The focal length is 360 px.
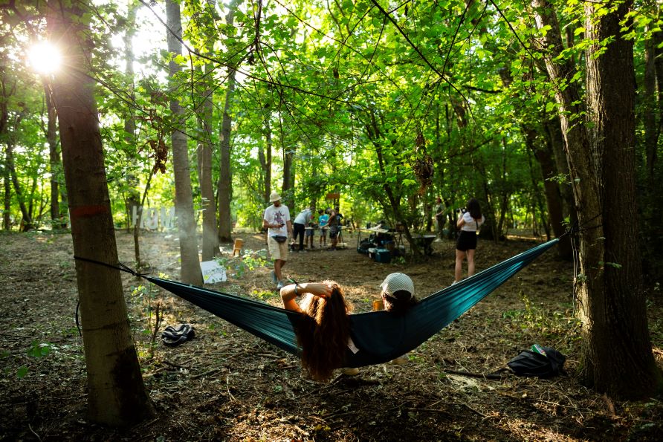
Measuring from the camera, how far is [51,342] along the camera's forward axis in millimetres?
2641

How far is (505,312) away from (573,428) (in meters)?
1.99

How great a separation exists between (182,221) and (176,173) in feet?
1.90

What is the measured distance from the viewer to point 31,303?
3605 millimetres

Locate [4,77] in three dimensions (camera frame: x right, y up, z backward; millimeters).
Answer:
(-2221, 975, -2457)

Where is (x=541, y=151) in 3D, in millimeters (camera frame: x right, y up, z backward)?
(3566, 1174, -6137)

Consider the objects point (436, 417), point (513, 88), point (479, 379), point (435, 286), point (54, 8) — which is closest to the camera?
point (54, 8)

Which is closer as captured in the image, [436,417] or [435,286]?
[436,417]

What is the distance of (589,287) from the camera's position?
2160 mm

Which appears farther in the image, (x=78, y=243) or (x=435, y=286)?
(x=435, y=286)

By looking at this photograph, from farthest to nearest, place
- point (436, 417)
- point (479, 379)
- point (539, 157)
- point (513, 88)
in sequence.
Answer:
point (539, 157) → point (513, 88) → point (479, 379) → point (436, 417)

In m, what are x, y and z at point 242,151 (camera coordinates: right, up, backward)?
(-3.30, 2.57, -13.43)

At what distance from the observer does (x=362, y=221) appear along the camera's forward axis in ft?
70.2

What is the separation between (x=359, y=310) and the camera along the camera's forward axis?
155 inches

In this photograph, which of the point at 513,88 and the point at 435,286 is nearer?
the point at 513,88

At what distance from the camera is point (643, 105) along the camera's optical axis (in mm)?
3768

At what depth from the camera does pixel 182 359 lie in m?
2.56

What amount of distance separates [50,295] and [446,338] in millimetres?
4202

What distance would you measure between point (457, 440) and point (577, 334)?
1698mm

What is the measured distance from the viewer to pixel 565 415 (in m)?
2.00

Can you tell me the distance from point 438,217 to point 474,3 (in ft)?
26.1

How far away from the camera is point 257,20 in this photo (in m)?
1.53

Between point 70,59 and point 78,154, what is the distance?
0.42 metres
